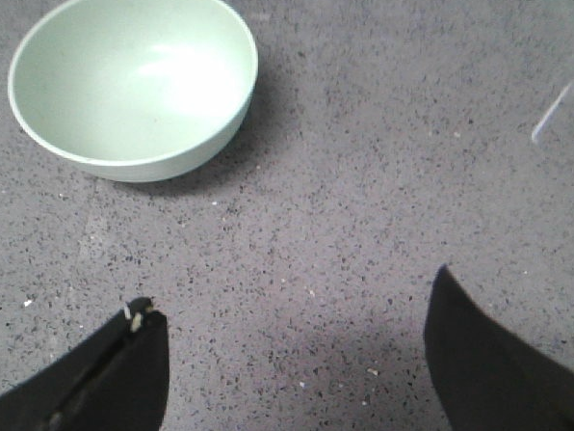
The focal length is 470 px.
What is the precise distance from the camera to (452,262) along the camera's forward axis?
259 mm

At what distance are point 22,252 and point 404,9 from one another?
30.1 centimetres

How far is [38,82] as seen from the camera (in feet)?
0.880

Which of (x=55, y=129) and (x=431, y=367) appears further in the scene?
(x=55, y=129)

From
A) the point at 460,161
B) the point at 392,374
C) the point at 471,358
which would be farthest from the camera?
the point at 460,161

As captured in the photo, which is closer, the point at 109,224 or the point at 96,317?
the point at 96,317

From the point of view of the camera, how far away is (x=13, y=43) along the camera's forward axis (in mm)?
337

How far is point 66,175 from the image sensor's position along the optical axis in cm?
28.6

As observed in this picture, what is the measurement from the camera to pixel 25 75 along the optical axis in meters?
0.260

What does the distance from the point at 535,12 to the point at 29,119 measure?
1.135 ft

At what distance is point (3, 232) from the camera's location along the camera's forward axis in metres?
0.269

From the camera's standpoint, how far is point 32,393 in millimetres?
76

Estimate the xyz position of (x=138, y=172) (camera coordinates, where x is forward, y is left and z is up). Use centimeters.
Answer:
(23.3, 7.3, 2.1)

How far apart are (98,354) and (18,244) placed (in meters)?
0.213

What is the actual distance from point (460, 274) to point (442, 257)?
0.013 m

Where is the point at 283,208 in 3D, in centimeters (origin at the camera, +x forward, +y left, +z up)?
(27.4, 0.2, 0.4)

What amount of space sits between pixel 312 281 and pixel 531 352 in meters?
0.174

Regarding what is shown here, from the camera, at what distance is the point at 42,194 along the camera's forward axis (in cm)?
28.0

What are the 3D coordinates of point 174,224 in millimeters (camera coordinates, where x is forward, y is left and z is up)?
(271, 64, -5)

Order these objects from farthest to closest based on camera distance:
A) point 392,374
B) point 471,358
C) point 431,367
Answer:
point 392,374 > point 431,367 > point 471,358

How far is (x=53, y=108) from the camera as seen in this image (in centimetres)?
27.4

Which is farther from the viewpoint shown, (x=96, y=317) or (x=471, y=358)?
(x=96, y=317)

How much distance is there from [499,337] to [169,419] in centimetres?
18.3
